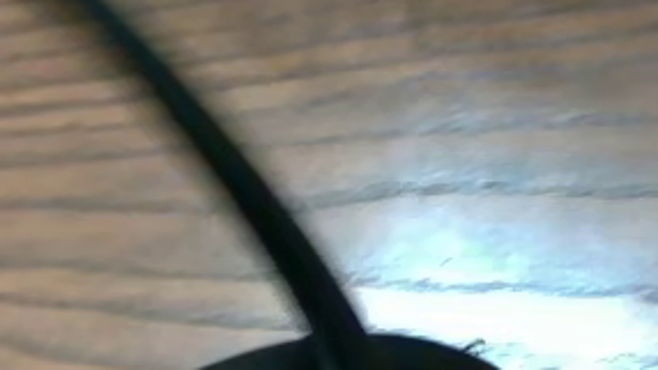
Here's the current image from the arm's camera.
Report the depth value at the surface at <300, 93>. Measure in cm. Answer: 17.7cm
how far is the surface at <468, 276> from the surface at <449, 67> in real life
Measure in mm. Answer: 50mm
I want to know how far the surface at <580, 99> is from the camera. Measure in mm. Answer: 157mm
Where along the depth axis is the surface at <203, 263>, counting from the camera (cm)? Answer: 20.0cm
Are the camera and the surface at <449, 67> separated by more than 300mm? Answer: no
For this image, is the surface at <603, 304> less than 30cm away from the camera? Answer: yes
